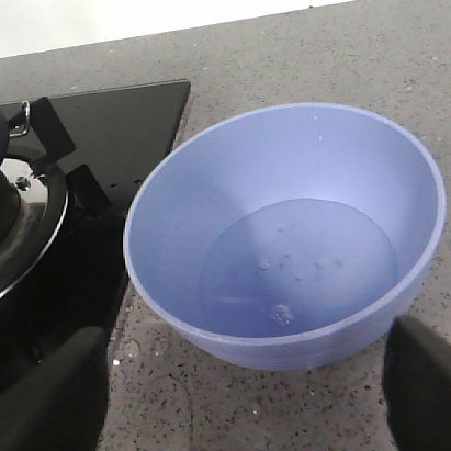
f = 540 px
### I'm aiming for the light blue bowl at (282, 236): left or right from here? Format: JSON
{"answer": "right"}

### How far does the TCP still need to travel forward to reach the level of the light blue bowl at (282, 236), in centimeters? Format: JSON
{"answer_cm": 19.0}

